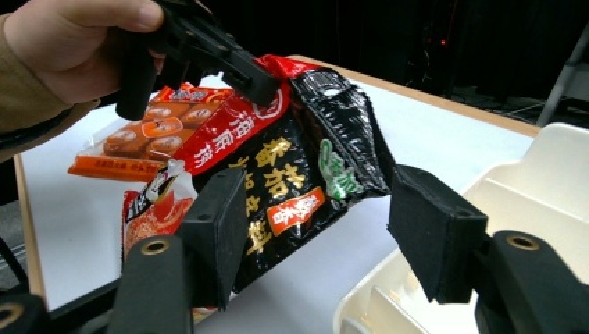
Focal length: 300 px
Input: what is distance of the spot at pixel (320, 270) to the camera
Output: Around 24.4 centimetres.
Input: Please identify which of the spot at pixel (272, 177) and the spot at pixel (47, 269) is nearest the camera.
Output: The spot at pixel (272, 177).
Input: Could you check which is nearer to the camera, the spot at pixel (342, 244) or the spot at pixel (418, 297)?
Output: The spot at pixel (418, 297).
Input: Is the spot at pixel (64, 149) at less than 28 centimetres from the camera? True or false?
Output: False.
Input: What depth would a depth sensor at the camera report for the spot at pixel (93, 255)?
Output: Around 27.0 centimetres.
